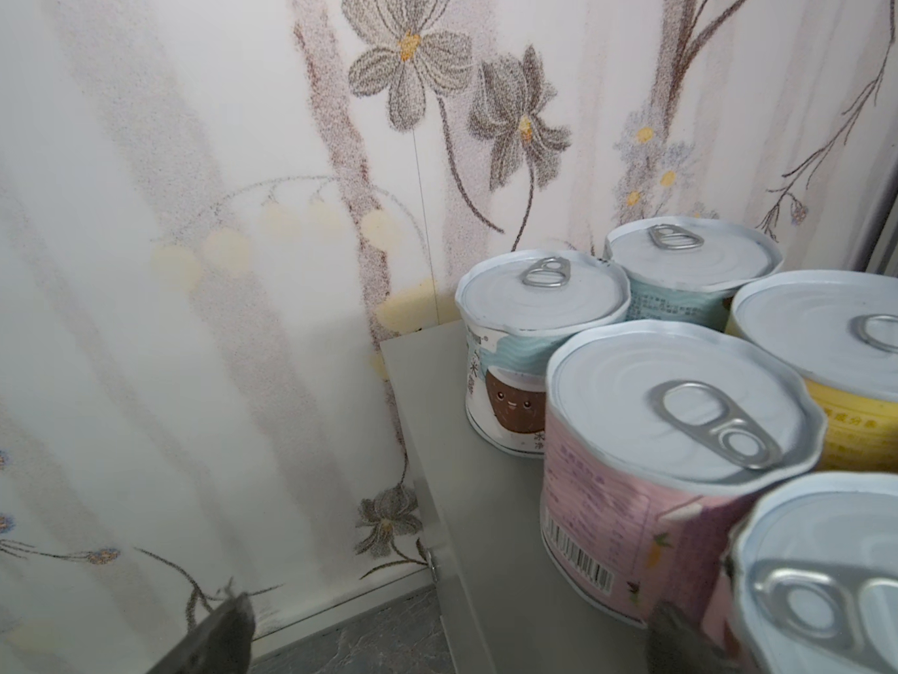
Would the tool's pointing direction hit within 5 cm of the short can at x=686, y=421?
Nope
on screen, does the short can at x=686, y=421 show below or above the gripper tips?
The short can at x=686, y=421 appears above the gripper tips in the picture.
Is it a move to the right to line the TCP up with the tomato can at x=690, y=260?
Yep
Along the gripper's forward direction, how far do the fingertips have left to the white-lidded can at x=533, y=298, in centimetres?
11.5 cm in the pointing direction.
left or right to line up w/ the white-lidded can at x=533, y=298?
Right!
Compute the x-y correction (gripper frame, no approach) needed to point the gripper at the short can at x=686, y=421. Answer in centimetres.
Go 6.8 cm right and 2.1 cm up.
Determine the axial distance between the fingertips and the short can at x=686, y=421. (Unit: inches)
Something like 1.6 in.
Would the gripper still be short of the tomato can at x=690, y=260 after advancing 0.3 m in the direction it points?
Nope
